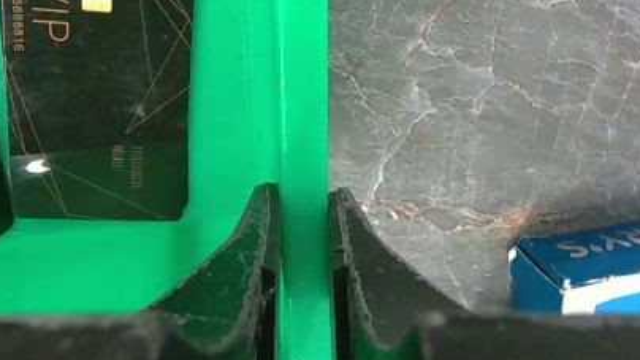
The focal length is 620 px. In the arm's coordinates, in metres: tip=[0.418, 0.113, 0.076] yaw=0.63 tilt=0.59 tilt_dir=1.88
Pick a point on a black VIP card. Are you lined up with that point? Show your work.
Black VIP card: at (97, 19)
Going straight down, the gripper lands at: (305, 199)
Gap right in the image ≈ -0.051 m
Gap up in the image ≈ 0.036 m
Image right, in the arm's axes = (cos(yaw), sin(yaw)) = (cos(0.63), sin(0.63)) = (0.808, 0.589)
Image up, in the arm's axes = (-sin(yaw), cos(yaw)) = (-0.589, 0.808)
Move = gap right × image right + gap up × image up = -0.051 × (0.808, 0.589) + 0.036 × (-0.589, 0.808) = (-0.062, -0.001) m
Goal = tip + move = (0.418, 0.113) + (-0.062, -0.001) = (0.356, 0.112) m
Length of the move = √((-0.062)² + (-0.001)²) = 0.062 m
Lined up (within 0.02 m)? 0.062 ≥ 0.02, so no
